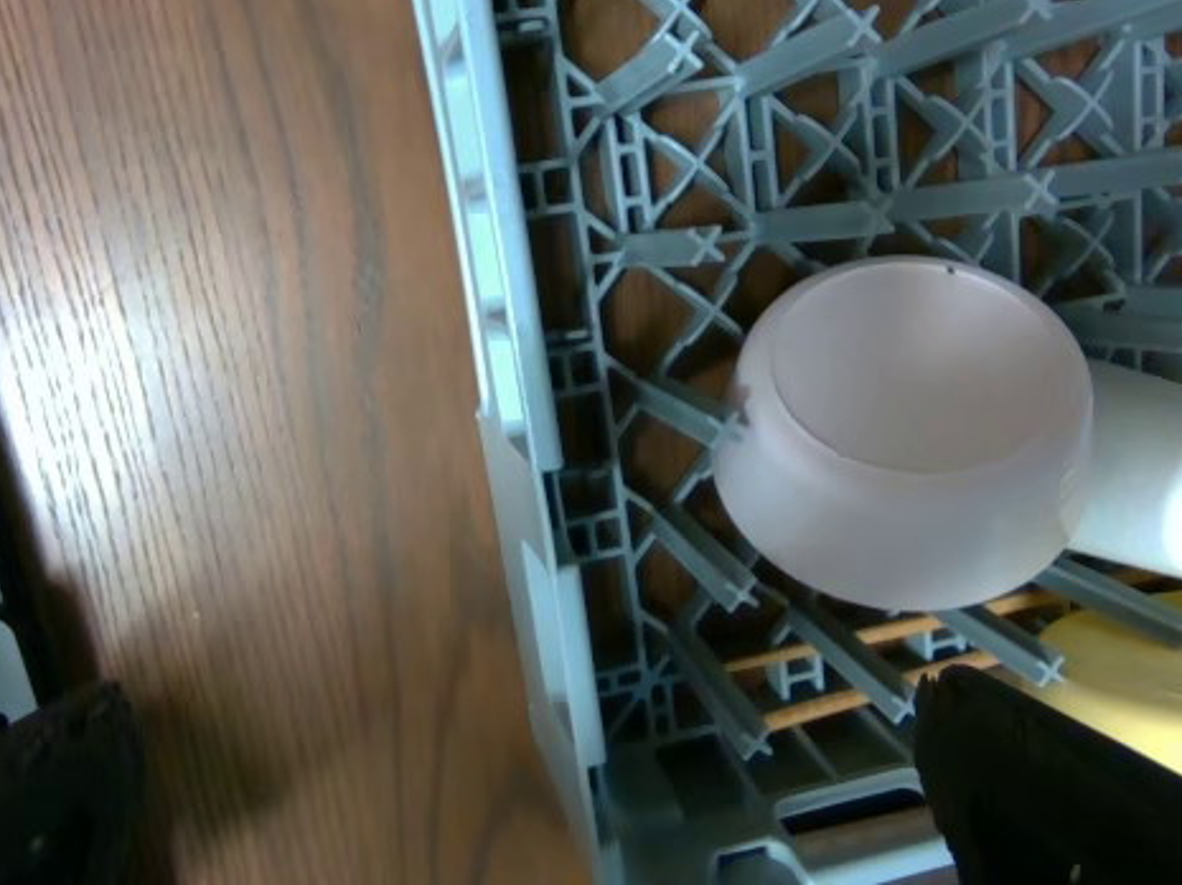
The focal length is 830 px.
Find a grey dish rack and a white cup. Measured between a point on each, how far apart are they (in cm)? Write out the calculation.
Grey dish rack: pixel (1051, 130), depth ≈ 32.2 cm
White cup: pixel (903, 469), depth ≈ 22.6 cm
Offset in the image plane ≈ 16.5 cm
Depth offset = 32.2 - 22.6 = 9.6 cm
Straight-line distance = √(offset in the image plane² + depth offset²) = √(16.5² + 9.6²) = 19.1 cm
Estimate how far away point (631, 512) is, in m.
0.334
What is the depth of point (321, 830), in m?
0.348
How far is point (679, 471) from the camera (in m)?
0.334
